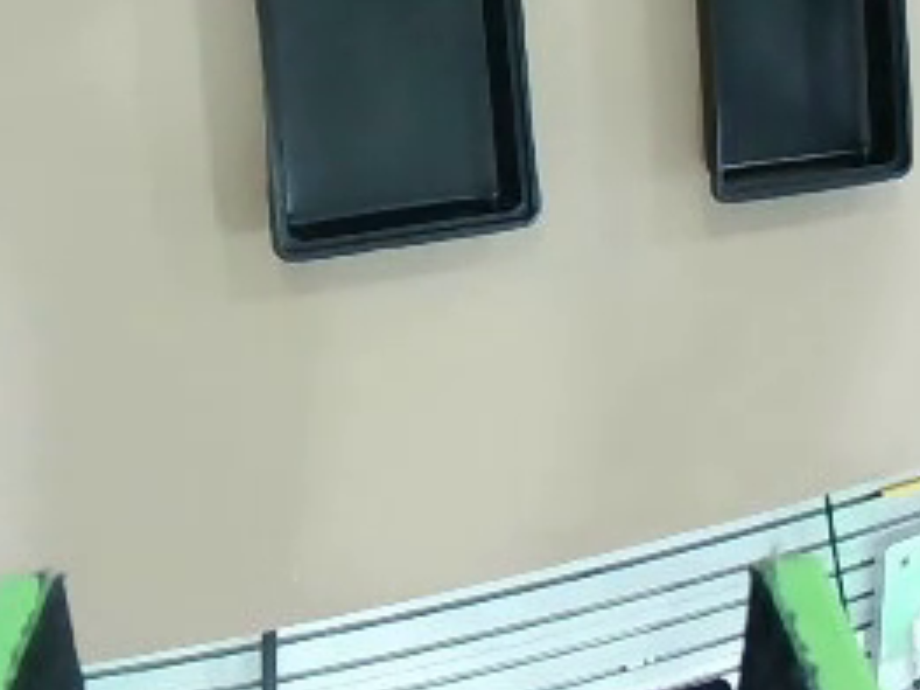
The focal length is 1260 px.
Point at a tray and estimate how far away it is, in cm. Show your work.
Location: (390, 22)
Opposite edges: (263, 65), (524, 40)
Size in pixels = sqrt((524 - 263)**2 + (65 - 40)**2) = 262 px
Physical size ~ 13.2 cm
Distance = focal length * physical size / size in pixels = 1260 * 13.2 / 262 = 63.5 cm
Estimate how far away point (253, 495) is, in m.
0.657
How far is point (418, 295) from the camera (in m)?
0.665
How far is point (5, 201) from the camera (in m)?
0.598
